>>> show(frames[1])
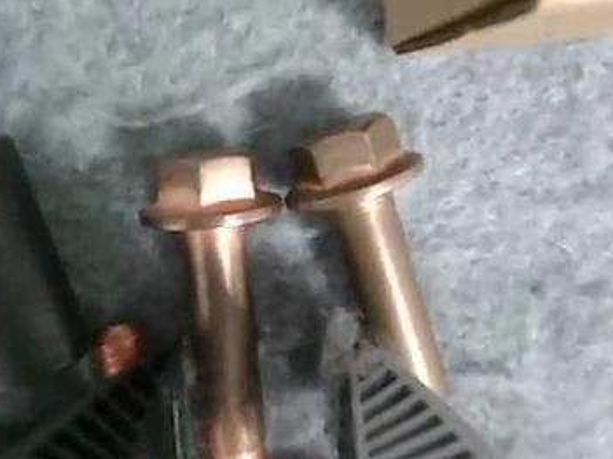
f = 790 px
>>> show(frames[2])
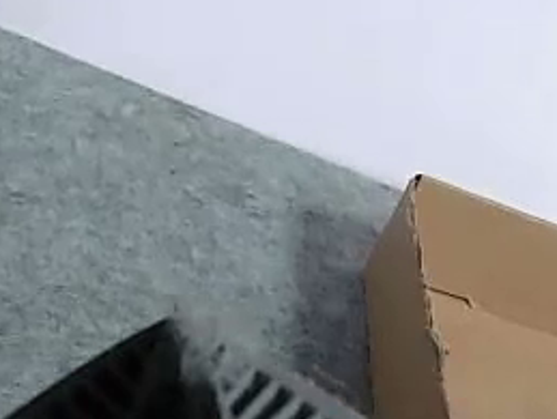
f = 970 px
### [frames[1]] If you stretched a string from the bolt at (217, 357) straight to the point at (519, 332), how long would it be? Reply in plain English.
Straight line: 4.9cm.

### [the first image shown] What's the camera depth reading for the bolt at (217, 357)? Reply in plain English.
The depth is 11.5cm.

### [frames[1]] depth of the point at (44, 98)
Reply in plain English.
About 11.6cm from the camera.

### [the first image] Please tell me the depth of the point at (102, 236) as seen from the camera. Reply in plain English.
It's 11.9cm away.

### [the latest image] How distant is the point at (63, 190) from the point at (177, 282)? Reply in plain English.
It's about 6.2cm.

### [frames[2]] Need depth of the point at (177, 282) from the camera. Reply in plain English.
36.6cm.

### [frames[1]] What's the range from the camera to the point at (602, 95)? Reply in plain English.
About 12.5cm from the camera.

